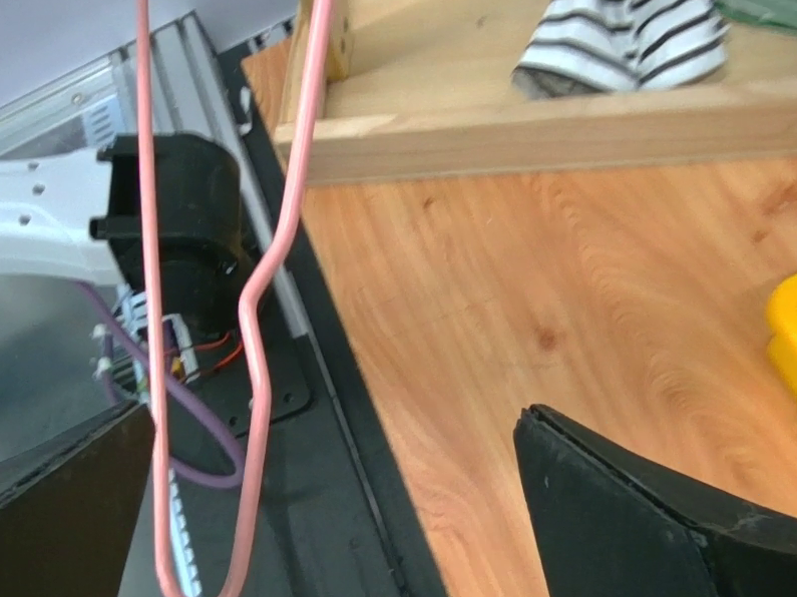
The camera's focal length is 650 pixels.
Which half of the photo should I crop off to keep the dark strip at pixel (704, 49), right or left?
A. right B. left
B.
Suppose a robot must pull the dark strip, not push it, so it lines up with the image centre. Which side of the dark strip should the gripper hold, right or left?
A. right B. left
B.
